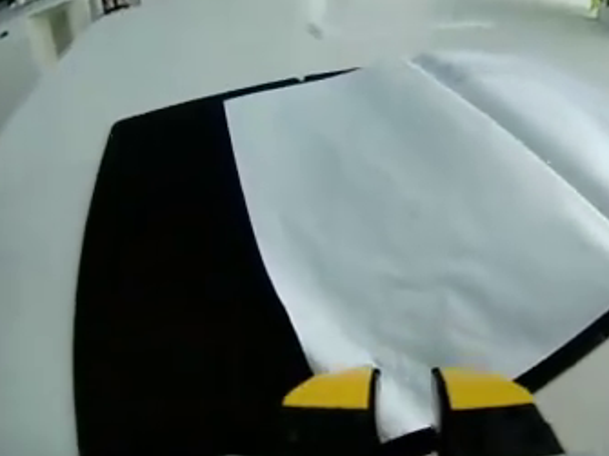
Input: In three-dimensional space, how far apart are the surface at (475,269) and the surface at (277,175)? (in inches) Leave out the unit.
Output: 5.2
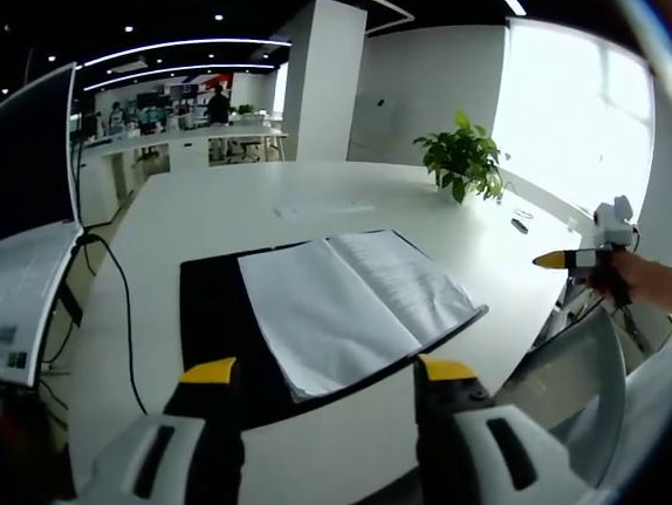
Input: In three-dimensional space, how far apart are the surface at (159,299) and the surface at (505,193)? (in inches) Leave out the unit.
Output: 77.5
